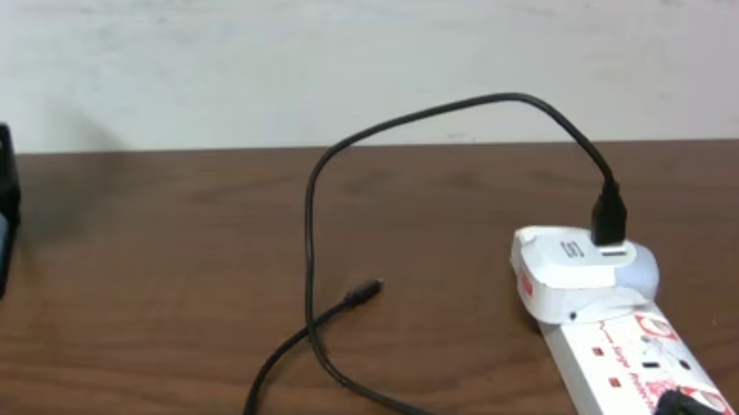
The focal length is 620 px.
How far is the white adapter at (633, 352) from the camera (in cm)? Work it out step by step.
Actual size: about 6.4 cm
Edges: (567, 385), (675, 333)
Size in the image = sqrt((675 - 567)^2 + (385 - 333)^2) = 120 px
Distance = focal length * actual size / size in the image = 620 * 6.4 / 120 = 33.1 cm
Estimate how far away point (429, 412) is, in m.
0.32
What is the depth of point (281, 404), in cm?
32.7
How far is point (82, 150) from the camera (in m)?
0.62
